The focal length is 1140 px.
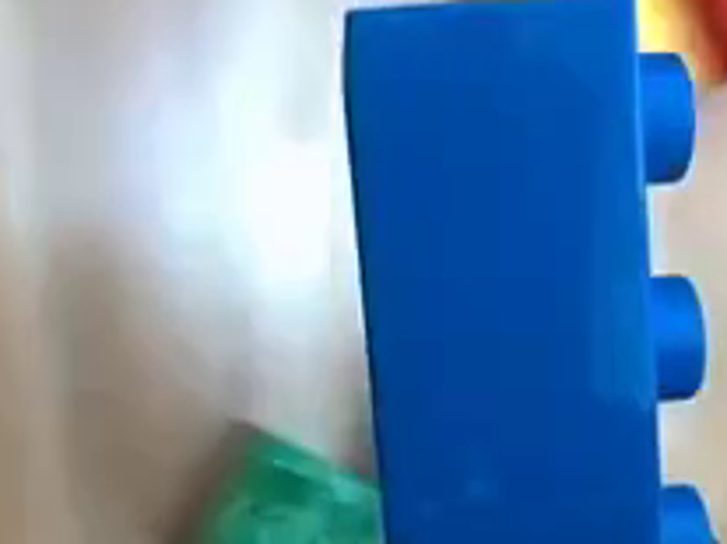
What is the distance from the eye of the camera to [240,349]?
220 mm

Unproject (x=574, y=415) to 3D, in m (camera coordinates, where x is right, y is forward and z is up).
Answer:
(0.014, 0.075, -0.010)

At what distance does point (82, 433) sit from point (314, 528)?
46 mm

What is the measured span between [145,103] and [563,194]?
154 millimetres

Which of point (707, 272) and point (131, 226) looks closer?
point (131, 226)

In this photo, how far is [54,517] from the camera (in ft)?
0.681

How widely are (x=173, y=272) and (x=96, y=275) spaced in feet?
0.047

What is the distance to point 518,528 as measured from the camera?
7.5 centimetres

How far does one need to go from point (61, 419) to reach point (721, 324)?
14.5cm

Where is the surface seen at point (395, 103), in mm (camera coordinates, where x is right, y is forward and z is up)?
(2, 75, 11)

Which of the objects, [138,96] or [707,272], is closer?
[138,96]

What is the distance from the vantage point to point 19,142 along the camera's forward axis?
8.26 inches

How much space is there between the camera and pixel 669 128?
0.079 meters

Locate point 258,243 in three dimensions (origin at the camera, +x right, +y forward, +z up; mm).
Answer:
(-20, 223, 5)

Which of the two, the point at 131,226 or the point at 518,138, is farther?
the point at 131,226

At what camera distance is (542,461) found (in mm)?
75

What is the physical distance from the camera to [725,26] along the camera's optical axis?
23.8 centimetres

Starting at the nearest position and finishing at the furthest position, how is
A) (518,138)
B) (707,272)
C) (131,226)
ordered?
(518,138) → (131,226) → (707,272)

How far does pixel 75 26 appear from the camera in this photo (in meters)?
0.214

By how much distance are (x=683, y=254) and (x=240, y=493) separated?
0.377 feet

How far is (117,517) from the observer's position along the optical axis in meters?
0.211

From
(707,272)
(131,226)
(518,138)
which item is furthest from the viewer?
(707,272)

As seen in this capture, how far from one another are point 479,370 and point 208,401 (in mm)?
149
